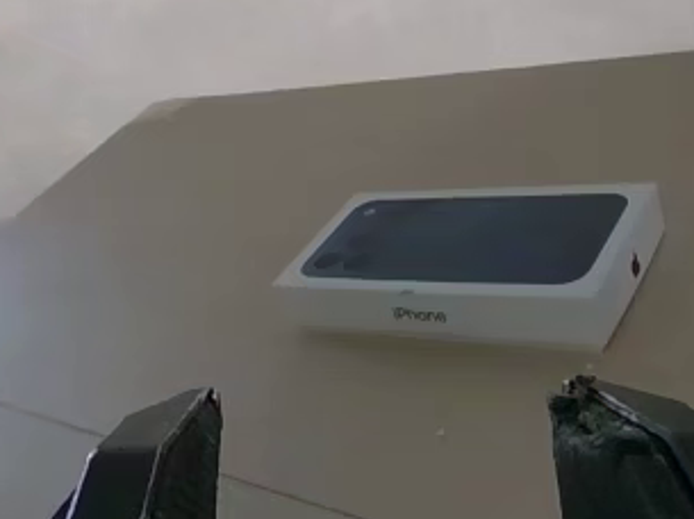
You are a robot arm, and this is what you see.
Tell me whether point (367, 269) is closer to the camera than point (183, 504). no
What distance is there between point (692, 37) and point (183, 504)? 32.3 inches
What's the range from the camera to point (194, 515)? 3.5 inches
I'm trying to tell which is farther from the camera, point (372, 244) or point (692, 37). point (692, 37)
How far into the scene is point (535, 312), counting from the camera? 15.8 inches
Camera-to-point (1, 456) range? 20.0 inches
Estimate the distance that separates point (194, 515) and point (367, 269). 14.5 inches
